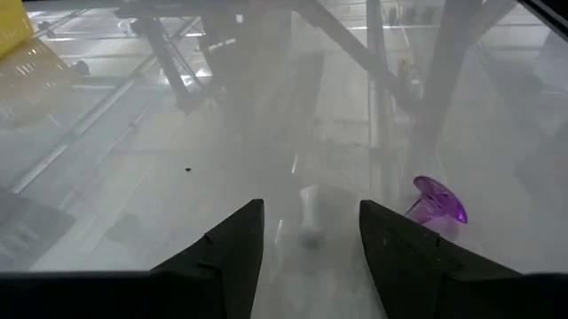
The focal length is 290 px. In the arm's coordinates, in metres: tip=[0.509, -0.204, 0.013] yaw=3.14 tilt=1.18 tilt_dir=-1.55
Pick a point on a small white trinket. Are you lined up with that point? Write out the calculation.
Small white trinket: at (310, 213)
Going straight down, the gripper lands at: (313, 225)
Error right in the picture ≈ 0.000 m
Error up in the picture ≈ 0.006 m
Picture right, in the arm's axes = (cos(yaw), sin(yaw)) = (cos(3.14), sin(3.14)) = (-1.000, 0.002)
Picture up, in the arm's axes = (-sin(yaw), cos(yaw)) = (-0.002, -1.000)
Move = error right × picture right + error up × picture up = 0.000 × (-1.000, 0.002) + 0.006 × (-0.002, -1.000) = (0.000, -0.006) m
Target = tip + move = (0.509, -0.204) + (0.000, -0.006) = (0.509, -0.210) m
Distance to move = √(0.000² + (-0.006)²) = 0.006 m
Lined up (within 0.02 m)? 0.006 < 0.02, so yes
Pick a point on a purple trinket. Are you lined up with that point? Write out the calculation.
Purple trinket: at (438, 199)
Going straight down, the gripper lands at: (313, 225)
Error right in the picture ≈ 0.050 m
Error up in the picture ≈ 0.005 m
Picture right, in the arm's axes = (cos(yaw), sin(yaw)) = (cos(3.14), sin(3.14)) = (-1.000, 0.002)
Picture up, in the arm's axes = (-sin(yaw), cos(yaw)) = (-0.002, -1.000)
Move = error right × picture right + error up × picture up = 0.050 × (-1.000, 0.002) + 0.005 × (-0.002, -1.000) = (-0.050, -0.005) m
Target = tip + move = (0.509, -0.204) + (-0.050, -0.005) = (0.459, -0.209) m
Distance to move = √((-0.050)² + (-0.005)²) = 0.050 m
Lined up (within 0.02 m)? 0.050 ≥ 0.02, so no
